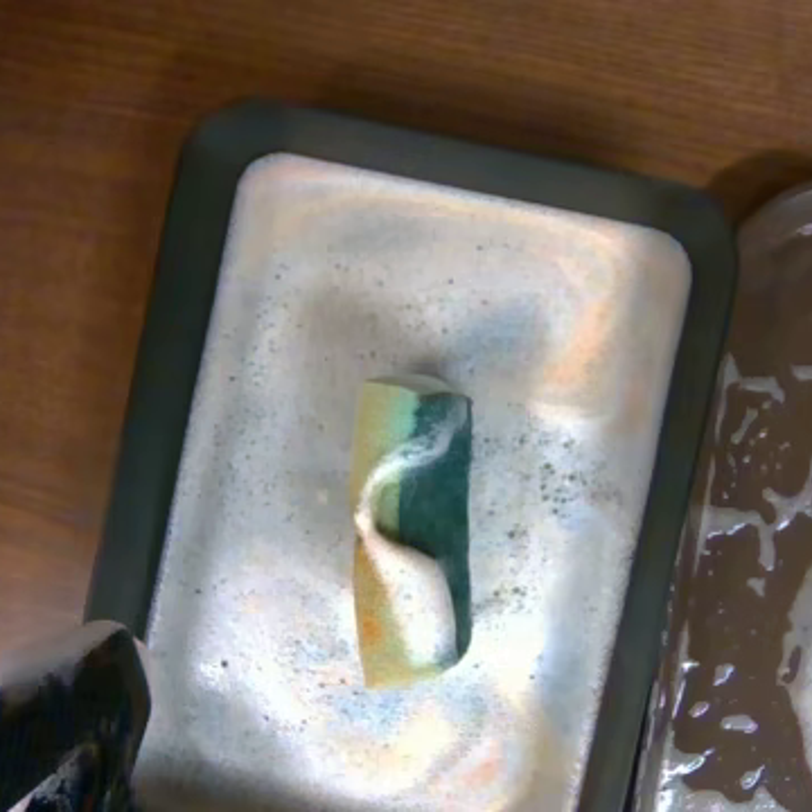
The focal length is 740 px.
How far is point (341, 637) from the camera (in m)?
0.276
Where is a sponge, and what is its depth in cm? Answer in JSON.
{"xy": [413, 416], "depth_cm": 23.0}
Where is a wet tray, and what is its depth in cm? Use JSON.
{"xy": [384, 251], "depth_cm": 27.5}
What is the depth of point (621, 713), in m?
0.270
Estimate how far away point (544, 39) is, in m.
0.282
